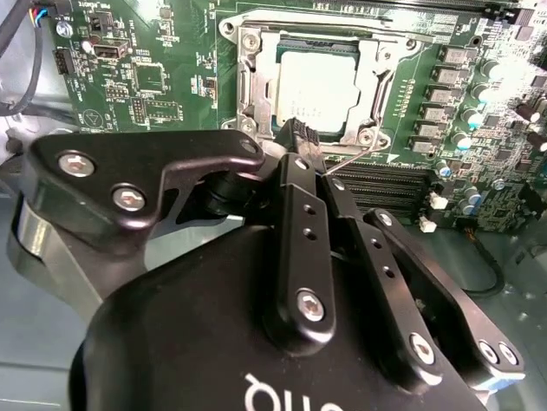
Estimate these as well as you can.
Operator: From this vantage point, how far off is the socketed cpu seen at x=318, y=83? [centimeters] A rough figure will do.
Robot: The socketed cpu seen at x=318, y=83 appears at a camera distance of 18 cm.
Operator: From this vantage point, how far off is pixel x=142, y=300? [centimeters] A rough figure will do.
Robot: Pixel x=142, y=300 appears at a camera distance of 6 cm.
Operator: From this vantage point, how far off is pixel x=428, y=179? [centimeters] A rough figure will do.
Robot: Pixel x=428, y=179 appears at a camera distance of 22 cm.
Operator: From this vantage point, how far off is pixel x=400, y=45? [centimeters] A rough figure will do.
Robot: Pixel x=400, y=45 appears at a camera distance of 18 cm.
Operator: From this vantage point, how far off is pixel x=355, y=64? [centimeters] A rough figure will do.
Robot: Pixel x=355, y=64 appears at a camera distance of 18 cm.
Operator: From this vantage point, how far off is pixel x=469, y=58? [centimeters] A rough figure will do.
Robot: Pixel x=469, y=58 appears at a camera distance of 18 cm.
